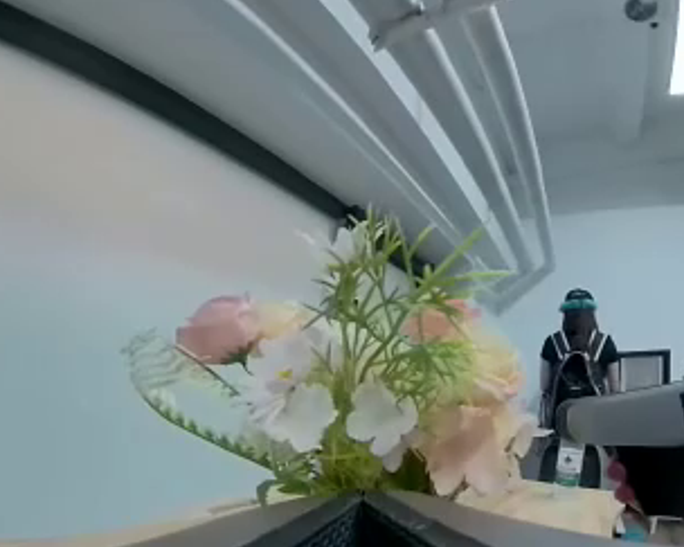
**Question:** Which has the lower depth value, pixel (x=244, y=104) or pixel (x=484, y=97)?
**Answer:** pixel (x=244, y=104)

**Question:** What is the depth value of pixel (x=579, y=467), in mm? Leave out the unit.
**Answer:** 650

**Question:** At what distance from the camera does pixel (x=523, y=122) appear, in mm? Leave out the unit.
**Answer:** 1194

